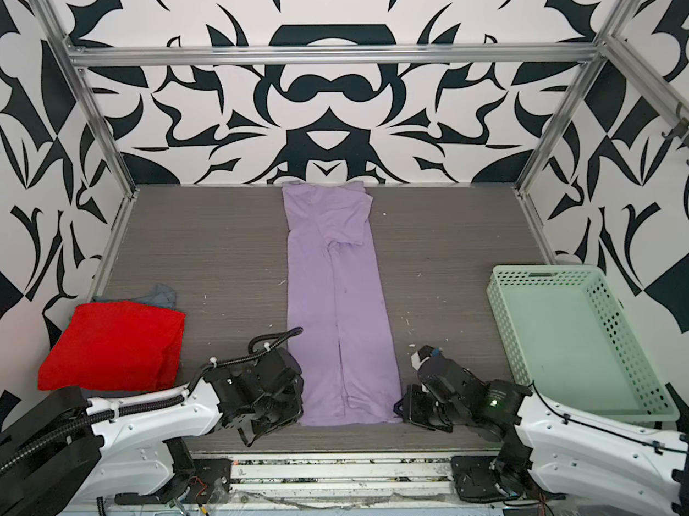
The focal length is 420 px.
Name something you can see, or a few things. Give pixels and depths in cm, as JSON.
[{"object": "aluminium frame crossbar", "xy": [572, 51], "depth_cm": 98.2}]
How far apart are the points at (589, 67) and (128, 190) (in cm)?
125.7
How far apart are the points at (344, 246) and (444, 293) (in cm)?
27.2
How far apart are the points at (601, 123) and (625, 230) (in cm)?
26.4
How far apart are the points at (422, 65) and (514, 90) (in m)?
0.253
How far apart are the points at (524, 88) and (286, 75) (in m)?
0.591
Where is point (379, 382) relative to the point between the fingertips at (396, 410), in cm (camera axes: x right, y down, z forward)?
-3.0, -4.3, 3.4
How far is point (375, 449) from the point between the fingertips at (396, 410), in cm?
8.5
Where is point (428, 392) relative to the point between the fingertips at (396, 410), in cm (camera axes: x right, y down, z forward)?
4.2, -6.4, -7.4
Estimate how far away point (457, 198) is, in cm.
125.6
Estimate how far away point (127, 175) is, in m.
1.233
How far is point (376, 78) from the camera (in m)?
1.022
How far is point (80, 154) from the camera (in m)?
1.041
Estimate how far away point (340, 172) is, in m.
1.247
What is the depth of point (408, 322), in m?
0.959
